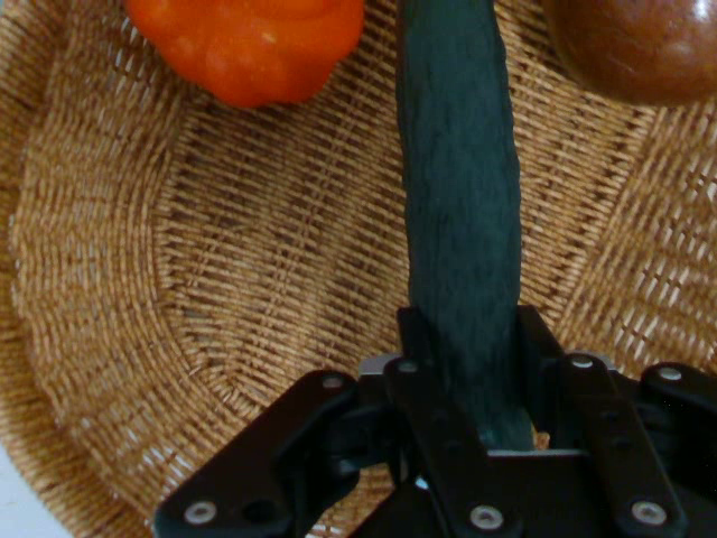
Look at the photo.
The segment joining pixel x=673, y=161 and the orange pepper at x=252, y=46 has a length of 172 millimetres.
Seen from the camera, the orange pepper at x=252, y=46 lies at a depth of 216 millimetres.
The distance between the lens and pixel x=636, y=240 is 276 millimetres.
Looking through the camera, pixel x=307, y=19 is about 214 millimetres away.
Pixel x=490, y=432 lies at roughly 172 millimetres from the camera.
The distance between the lens and pixel x=657, y=176 is 275 millimetres.
